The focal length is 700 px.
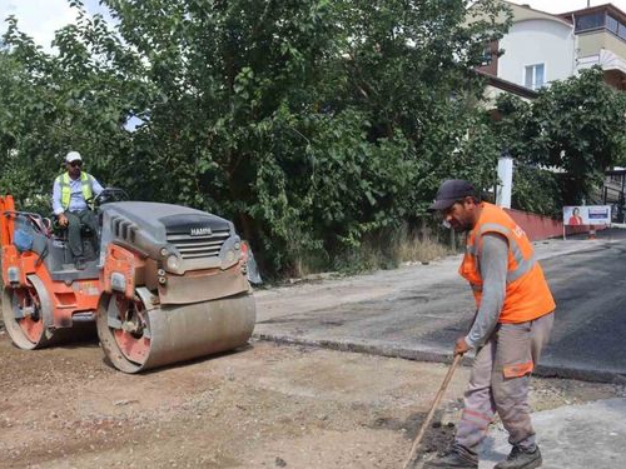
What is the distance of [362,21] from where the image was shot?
17117 millimetres

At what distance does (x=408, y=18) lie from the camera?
17525 mm

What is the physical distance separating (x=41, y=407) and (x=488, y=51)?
16984mm

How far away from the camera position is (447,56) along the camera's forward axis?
1846 cm

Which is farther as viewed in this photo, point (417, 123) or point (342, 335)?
point (417, 123)

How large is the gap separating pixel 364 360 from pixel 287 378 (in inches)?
36.4

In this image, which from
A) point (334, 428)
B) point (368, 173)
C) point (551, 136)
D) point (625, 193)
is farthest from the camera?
point (625, 193)

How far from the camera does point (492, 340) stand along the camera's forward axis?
13.0 feet

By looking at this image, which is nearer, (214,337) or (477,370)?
(477,370)

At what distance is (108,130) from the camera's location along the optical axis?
1048cm

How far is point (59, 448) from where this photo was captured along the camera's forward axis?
466cm

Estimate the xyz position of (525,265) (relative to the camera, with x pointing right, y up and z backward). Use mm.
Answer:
(1173, -173, -3881)

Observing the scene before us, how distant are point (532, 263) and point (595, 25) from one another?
38.1m

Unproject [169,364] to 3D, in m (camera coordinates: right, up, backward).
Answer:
(-1.37, -1.24, -6.60)

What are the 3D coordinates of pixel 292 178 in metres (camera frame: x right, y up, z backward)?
(-0.38, 1.04, -12.87)

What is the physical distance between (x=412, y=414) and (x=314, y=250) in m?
9.10

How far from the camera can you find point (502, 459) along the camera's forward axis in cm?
422

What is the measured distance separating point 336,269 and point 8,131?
271 inches

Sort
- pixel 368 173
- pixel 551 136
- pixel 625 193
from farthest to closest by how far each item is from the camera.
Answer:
pixel 625 193
pixel 551 136
pixel 368 173

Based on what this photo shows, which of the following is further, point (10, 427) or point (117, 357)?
point (117, 357)

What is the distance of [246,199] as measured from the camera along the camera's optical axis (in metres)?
12.5

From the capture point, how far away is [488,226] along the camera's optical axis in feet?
12.6

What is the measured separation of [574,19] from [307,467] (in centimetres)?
3879
